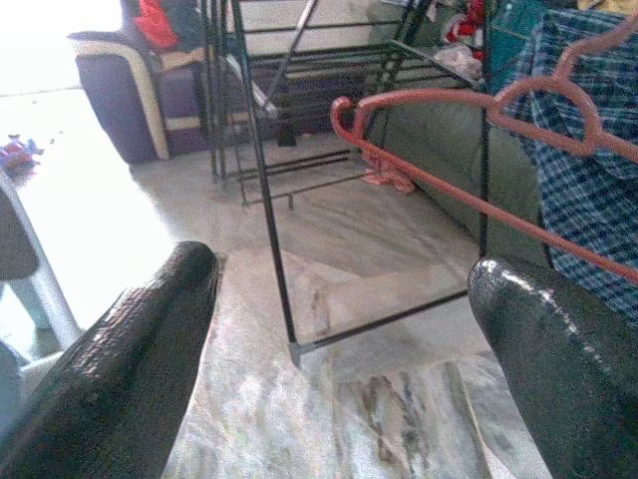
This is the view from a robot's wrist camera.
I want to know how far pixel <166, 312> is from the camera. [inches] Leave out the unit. 2.8
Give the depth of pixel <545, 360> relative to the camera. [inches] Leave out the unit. 2.9
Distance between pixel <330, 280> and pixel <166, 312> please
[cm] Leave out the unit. 103.2
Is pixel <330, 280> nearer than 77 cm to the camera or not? No.
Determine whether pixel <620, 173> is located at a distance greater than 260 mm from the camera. Yes.
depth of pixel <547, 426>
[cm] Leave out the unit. 7.2
